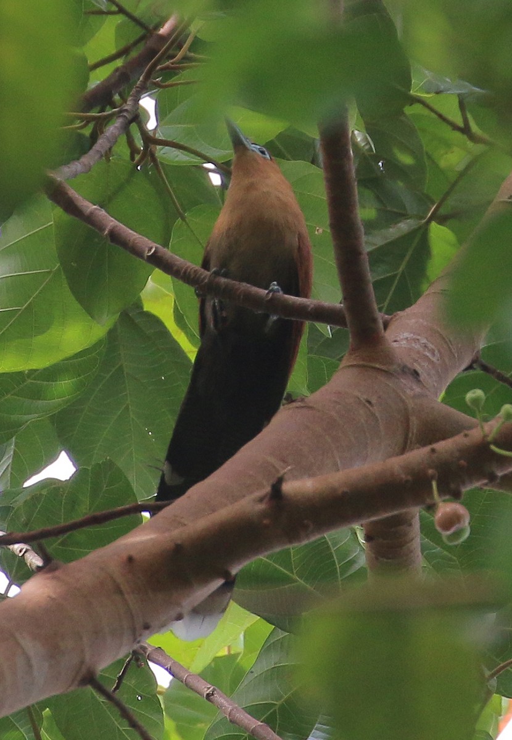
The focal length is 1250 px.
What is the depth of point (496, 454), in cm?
59.2
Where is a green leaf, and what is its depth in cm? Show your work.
Location: (129, 402)
Edges: (112, 459), (154, 317)
Size in the image = √((154 - 112)² + (459 - 317)²) = 148 px
Real size ≈ 11.4 cm
Distance from the camera = focal length × real size / size in the image = 1250 × 11.4 / 148 = 96.3 cm
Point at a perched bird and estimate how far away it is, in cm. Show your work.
Location: (241, 332)
Edges: (182, 635), (271, 158)
Size in the image = √((271 - 182)² + (635 - 158)²) = 485 px
Real size ≈ 40.9 cm
Distance from the camera = focal length × real size / size in the image = 1250 × 40.9 / 485 = 105.4 cm
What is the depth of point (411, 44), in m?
0.444
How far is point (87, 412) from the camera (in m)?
0.945
